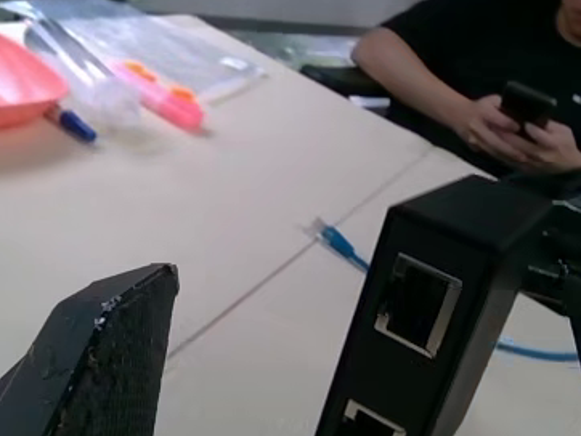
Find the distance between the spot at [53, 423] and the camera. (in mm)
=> It's 61mm away.
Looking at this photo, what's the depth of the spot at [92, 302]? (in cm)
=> The spot at [92, 302] sits about 7.9cm away.
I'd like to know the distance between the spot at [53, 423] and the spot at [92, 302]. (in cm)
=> Around 2.1cm, point to point.
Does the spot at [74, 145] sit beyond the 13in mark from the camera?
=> Yes
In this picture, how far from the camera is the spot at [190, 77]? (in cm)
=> I'd estimate 63.2cm.
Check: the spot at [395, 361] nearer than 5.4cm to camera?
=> No
